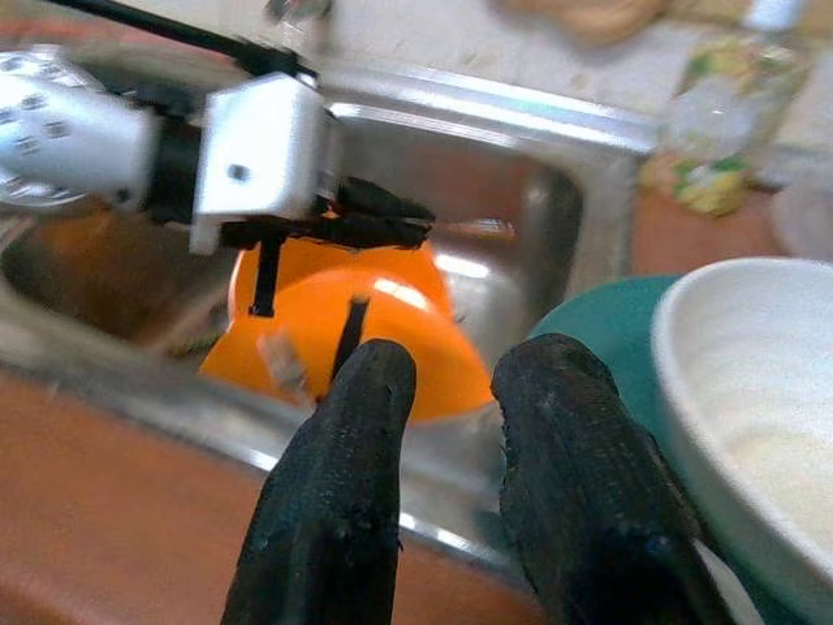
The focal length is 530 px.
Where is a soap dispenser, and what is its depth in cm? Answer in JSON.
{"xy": [742, 81], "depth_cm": 37.8}
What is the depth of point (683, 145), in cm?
41.9
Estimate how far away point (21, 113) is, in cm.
20.0
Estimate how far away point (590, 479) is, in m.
0.063
